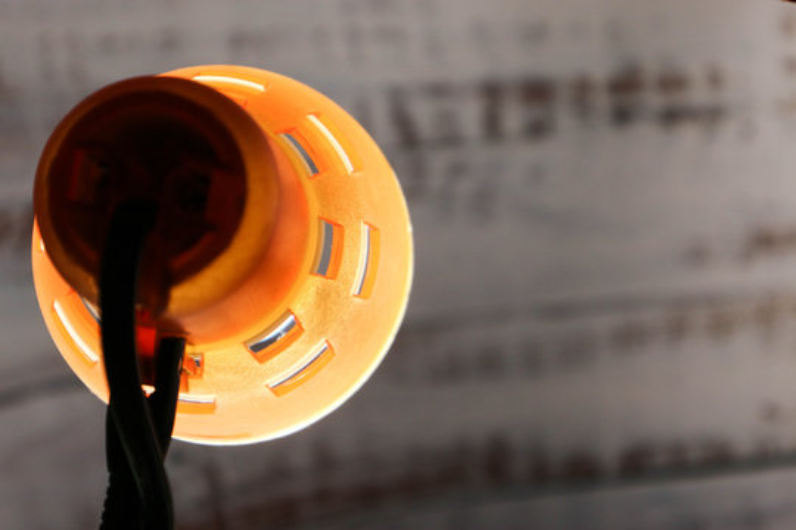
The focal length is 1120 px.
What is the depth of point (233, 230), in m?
0.272
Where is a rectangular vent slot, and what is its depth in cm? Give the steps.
Pixel: (367, 261)
Endpoints: (363, 298), (372, 227)
Size in the image = √((372 − 363)² + (298 − 227)²) = 72 px
True size ≈ 2.1 cm
Depth = focal length × true size ÷ size in the image = 1120 × 2.1 ÷ 72 = 32.7 cm
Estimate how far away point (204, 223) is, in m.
0.271
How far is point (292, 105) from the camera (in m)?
0.319
